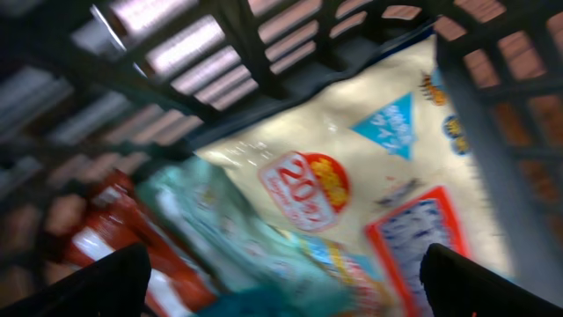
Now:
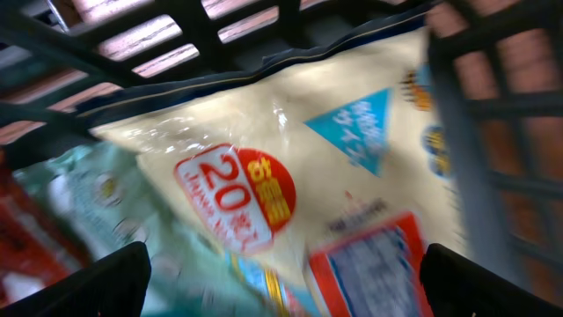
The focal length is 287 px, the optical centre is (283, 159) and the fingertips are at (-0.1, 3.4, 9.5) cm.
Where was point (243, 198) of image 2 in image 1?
[311, 190]
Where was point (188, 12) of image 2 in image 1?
[255, 61]
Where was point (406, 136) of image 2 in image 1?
[430, 127]
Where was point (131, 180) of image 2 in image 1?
[219, 187]
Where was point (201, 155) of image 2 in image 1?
[276, 162]
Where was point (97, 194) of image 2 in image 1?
[198, 201]
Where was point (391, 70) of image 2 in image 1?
[410, 77]
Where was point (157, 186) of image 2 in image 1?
[245, 189]
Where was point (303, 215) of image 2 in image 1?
[357, 198]
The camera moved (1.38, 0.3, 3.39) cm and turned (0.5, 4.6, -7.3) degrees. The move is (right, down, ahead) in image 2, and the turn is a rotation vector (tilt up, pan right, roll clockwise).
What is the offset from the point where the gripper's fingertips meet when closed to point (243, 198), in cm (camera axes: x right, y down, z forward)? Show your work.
Same point in image 1: (311, 190)
Lens distortion: small
Without the rotation = (311, 190) rotated by (-0.5, -4.6, 7.3) degrees = (284, 194)
Disparity in x = 284 - 243 = 41 px
Pixels from centre = 284 - 283 = 1 px
Depth = (focal length * move right - pixels from centre * move ahead) / disparity = (287 * 1.38 - 1 * 3.39) / 41 = (396.06 - 3.39) / 41 = 392.67 / 41 = 9.6 cm
Right of the camera = (x - centre x) * depth / focal length = (243 - 283) * 9.6 / 287 = -1.3 cm
Down from the camera = (y - centre y) * depth / focal length = (198 - 159) * 9.6 / 287 = 1.3 cm
Offset = (right, down, depth) - fingertips = (-1.3, 1.3, 9.6) - (-0.1, 3.4, 9.5) = (-1.2, -2.1, 0.1) cm
Is that point where the fingertips would close? no
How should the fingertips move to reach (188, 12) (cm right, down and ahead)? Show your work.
Same point in image 1: (255, 61)
Lens distortion: small
Without the rotation = (255, 61) rotated by (-0.5, -4.6, 7.3) degrees = (244, 59)
Disparity in x = 244 - 188 = 56 px
Pixels from centre = 244 - 283 = -39 px
Depth = (focal length * move right - pixels from centre * move ahead) / disparity = (287 * 1.38 - (-39) * 3.39) / 56 = (396.06 - (-132.21)) / 56 = 528.27 / 56 = 9.4 cm
Right of the camera = (x - centre x) * depth / focal length = (188 - 283) * 9.4 / 287 = -3.1 cm
Down from the camera = (y - centre y) * depth / focal length = (12 - 159) * 9.4 / 287 = -4.8 cm
Offset = (right, down, depth) - fingertips = (-3.1, -4.8, 9.4) - (-0.1, 3.4, 9.5) = (-3.0, -8.2, -0.1) cm
Is that point where the fingertips would close? no
